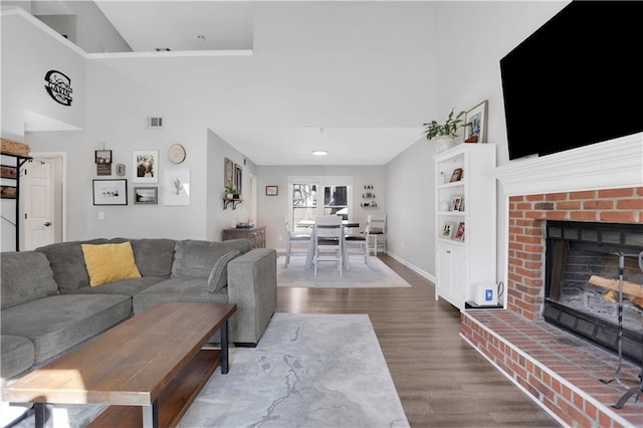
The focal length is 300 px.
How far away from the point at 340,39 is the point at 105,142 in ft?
12.2

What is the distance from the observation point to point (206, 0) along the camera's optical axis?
15.0 feet

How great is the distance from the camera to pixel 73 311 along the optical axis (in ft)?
6.44

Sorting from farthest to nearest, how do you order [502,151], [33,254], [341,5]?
[341,5]
[502,151]
[33,254]

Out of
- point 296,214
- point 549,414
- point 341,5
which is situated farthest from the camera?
point 296,214

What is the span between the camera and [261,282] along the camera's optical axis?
8.24 ft

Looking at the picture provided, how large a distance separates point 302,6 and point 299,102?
4.51 feet

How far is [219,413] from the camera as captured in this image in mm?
1553

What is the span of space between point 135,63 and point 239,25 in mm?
1992

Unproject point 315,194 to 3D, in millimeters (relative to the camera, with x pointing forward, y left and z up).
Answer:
(8141, 152, 538)

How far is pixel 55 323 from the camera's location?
1788 mm

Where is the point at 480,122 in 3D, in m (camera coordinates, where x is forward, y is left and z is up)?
(3.03, -1.63, 0.94)

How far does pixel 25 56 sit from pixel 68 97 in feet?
2.07

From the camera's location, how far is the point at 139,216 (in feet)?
14.2

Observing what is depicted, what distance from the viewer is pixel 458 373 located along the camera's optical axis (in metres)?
1.95

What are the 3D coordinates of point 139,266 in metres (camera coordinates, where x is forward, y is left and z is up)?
(2.96, 1.82, -0.53)

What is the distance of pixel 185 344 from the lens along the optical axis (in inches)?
58.4

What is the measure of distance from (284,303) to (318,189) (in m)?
5.02

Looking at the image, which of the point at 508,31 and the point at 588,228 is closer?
the point at 588,228

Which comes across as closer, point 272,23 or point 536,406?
point 536,406

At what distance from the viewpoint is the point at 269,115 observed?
4309mm

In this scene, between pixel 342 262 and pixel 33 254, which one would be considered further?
pixel 342 262

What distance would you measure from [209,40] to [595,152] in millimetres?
6234
